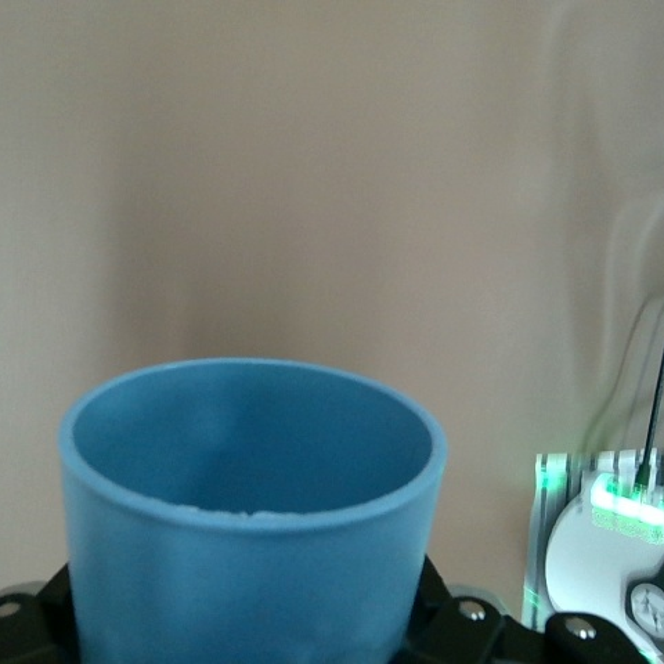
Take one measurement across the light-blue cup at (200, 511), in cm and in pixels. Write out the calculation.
True size ≈ 7.5 cm
Edges: (65, 511), (433, 511)
Apparent size = 433 - 65 = 368 px
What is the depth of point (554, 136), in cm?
57.7
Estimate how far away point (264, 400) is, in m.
0.162
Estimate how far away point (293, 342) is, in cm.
46.1
